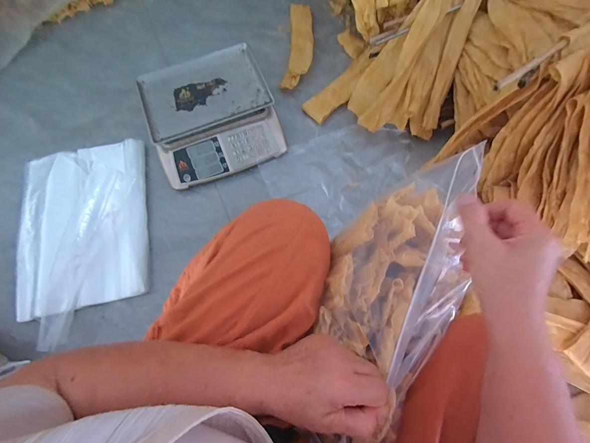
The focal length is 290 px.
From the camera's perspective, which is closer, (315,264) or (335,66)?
(315,264)

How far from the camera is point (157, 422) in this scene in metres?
0.208

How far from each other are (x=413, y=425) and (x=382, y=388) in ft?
0.261

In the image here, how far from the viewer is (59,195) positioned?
78.8 centimetres

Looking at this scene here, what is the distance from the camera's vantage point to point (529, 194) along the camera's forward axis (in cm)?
65.9

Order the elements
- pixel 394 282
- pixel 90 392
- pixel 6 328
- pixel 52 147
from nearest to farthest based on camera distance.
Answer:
pixel 90 392 < pixel 394 282 < pixel 6 328 < pixel 52 147

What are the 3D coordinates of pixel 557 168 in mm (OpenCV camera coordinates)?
(542, -109, 601)

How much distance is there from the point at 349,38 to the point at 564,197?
746 millimetres

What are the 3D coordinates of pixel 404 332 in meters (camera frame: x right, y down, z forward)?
(0.111, 0.113, 0.297)

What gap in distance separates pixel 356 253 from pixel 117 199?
670 millimetres

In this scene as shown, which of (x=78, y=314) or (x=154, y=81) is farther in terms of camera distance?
(x=154, y=81)

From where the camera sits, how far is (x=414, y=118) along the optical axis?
80.7 cm

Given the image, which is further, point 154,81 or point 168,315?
point 154,81

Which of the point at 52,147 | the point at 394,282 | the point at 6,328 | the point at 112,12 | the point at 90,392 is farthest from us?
the point at 112,12

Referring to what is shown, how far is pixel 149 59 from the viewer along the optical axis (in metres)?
1.009

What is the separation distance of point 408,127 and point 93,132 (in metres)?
0.929

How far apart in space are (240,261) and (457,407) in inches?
10.82

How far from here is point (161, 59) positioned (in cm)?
102.0

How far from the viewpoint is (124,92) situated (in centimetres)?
97.3

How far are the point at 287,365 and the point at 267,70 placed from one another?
0.998 m

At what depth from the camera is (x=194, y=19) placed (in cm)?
107.9

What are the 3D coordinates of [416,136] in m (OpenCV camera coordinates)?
(0.347, -0.242, 0.835)

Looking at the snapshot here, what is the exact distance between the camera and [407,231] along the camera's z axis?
1.173ft
